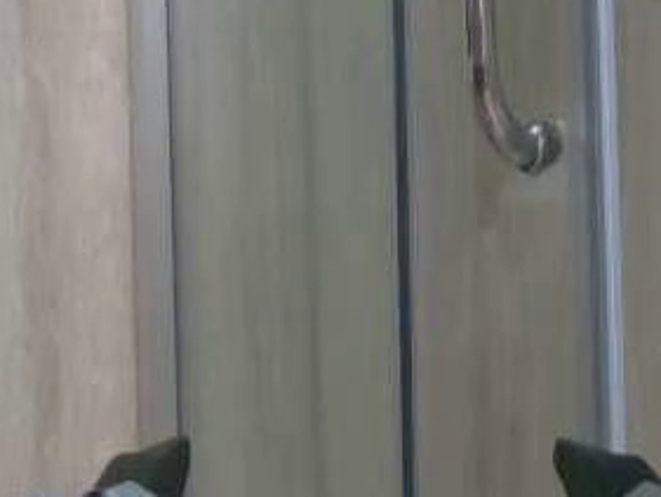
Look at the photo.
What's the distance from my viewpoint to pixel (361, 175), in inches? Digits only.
17.1

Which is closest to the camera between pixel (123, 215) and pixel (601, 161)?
pixel (601, 161)

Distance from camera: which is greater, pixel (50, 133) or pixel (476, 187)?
pixel (50, 133)

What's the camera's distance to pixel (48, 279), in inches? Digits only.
27.2

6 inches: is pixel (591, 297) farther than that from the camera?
Yep

